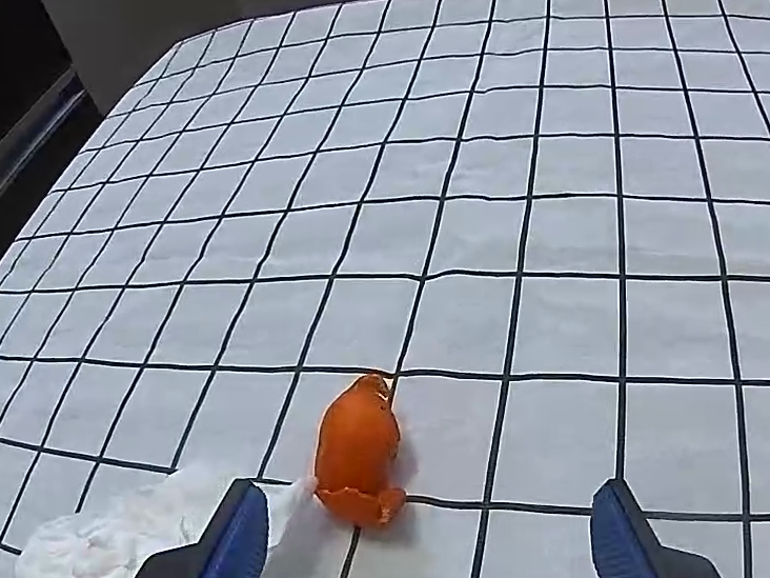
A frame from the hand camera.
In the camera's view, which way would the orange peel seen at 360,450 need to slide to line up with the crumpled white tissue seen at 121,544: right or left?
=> left
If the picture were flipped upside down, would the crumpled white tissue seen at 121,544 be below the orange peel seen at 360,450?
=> no
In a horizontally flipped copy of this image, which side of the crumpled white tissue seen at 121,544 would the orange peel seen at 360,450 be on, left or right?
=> left
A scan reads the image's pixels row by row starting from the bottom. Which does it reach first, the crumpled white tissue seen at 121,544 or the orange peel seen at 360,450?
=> the crumpled white tissue
